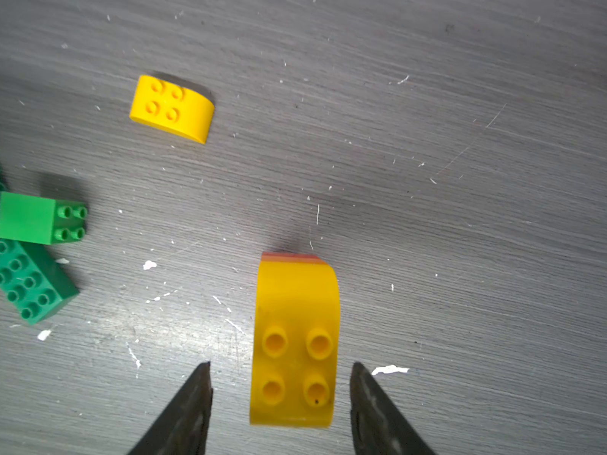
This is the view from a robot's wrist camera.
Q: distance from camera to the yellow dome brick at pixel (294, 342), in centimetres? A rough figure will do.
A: ~9 centimetres
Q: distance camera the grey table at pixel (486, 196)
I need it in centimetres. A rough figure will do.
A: ~24 centimetres
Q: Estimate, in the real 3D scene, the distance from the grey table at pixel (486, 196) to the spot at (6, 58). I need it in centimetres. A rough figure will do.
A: ~43 centimetres
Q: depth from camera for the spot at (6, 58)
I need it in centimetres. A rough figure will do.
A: ~20 centimetres
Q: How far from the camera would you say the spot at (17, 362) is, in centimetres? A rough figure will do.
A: ~20 centimetres
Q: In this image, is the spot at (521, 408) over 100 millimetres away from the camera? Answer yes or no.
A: Yes
